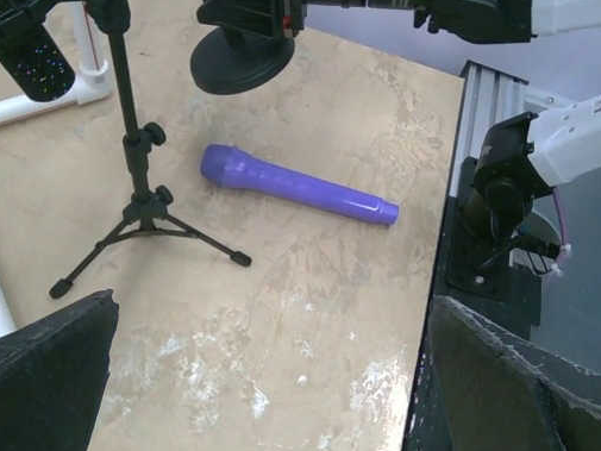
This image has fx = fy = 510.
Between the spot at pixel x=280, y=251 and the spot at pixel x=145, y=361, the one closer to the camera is the spot at pixel x=145, y=361.
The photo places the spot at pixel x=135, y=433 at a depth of 0.453 m.
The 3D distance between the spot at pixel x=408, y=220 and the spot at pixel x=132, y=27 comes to 0.475 m.
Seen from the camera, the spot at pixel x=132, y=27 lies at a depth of 0.727 m.
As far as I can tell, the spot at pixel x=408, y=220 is 0.625 m from the camera.
